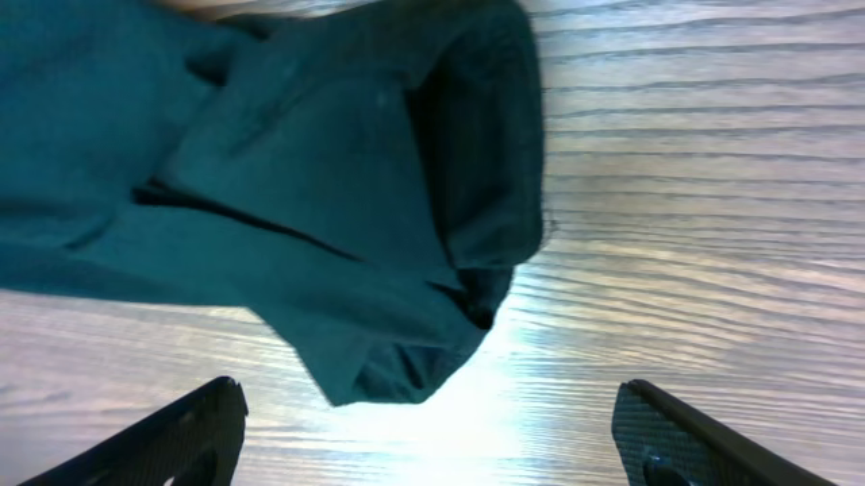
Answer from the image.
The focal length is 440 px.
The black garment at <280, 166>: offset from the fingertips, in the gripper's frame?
6.6 cm to the left, 2.1 cm up and 11.6 cm forward
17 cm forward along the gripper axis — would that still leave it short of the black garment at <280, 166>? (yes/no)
No
